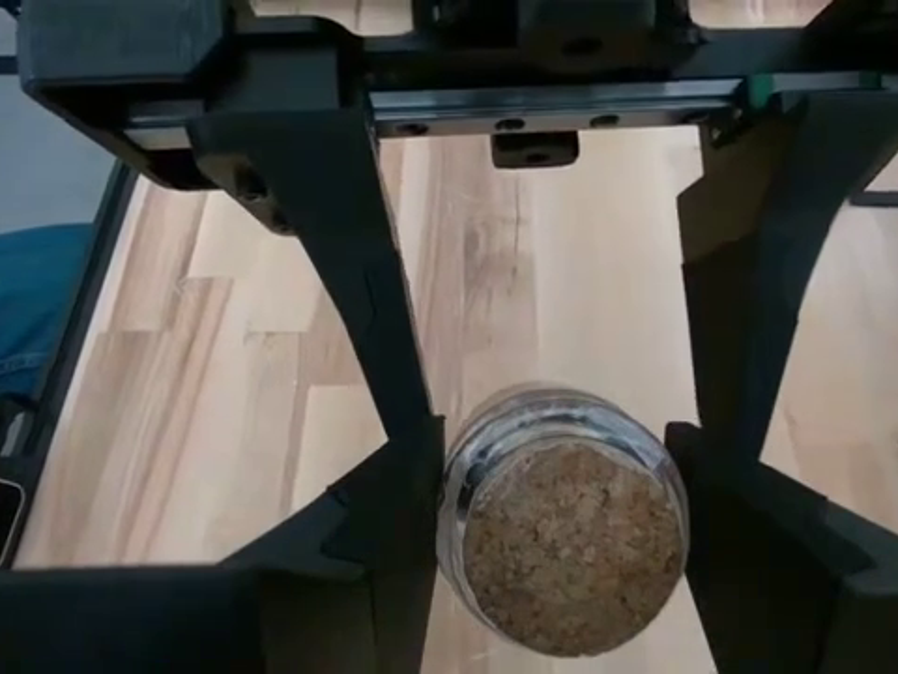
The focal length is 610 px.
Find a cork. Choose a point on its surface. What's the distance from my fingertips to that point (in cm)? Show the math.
Where the fingertips would meet: at (561, 446), depth ≈ 10.9 cm
Cork: at (560, 543), depth ≈ 8.4 cm
Forward = object depth - fingertip depth = 8.4 - 10.9 = -2.5 cm
Right of the fingertips ≈ -0.3 cm
Down from the fingertips ≈ 0.9 cm
Straight-line distance = sqrt(forward^2 + right^2 + down^2) = sqrt((-2.5)^2 + (-0.3)^2 + 0.9^2) = 2.7 cm
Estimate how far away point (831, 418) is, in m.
0.332
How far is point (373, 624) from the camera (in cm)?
6.1
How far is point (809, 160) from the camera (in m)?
0.108
